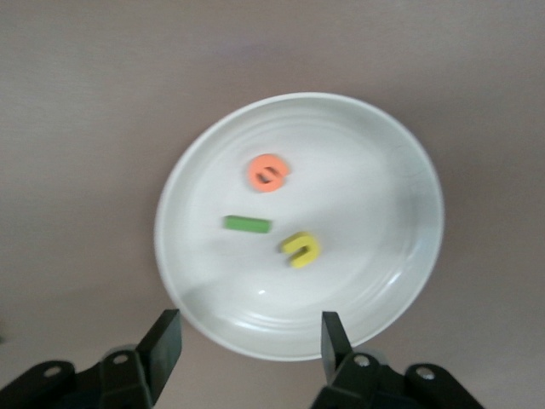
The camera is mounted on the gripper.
1. how much left or right till im lined up with the beige plate seen at 298,223
A: 0.029 meters left B: 0.029 meters right
B
2. Report the distance the beige plate seen at 298,223 lies ahead of the fingertips along the gripper's heading.
A: 0.185 meters B: 0.085 meters C: 0.039 meters
B
3. Tell me whether the beige plate seen at 298,223 is above or below the gripper axis in the wrist view, and how far.
A: 0.037 meters down B: 0.037 meters up
B
